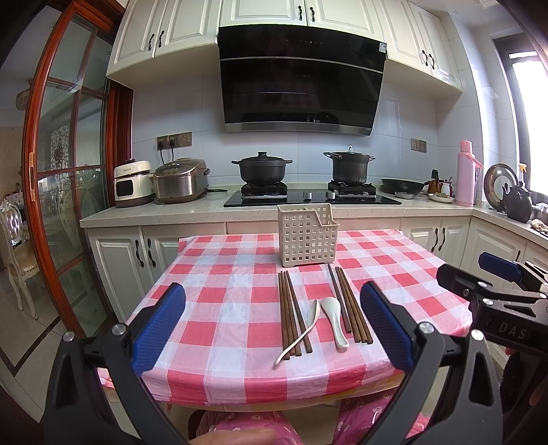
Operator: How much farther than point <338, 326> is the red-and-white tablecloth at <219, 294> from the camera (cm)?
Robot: Depth difference is 10.7 cm.
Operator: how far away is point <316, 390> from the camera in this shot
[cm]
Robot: The camera is 22.6 cm from point <316, 390>.
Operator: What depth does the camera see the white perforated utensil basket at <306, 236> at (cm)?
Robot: That's 51.5 cm.
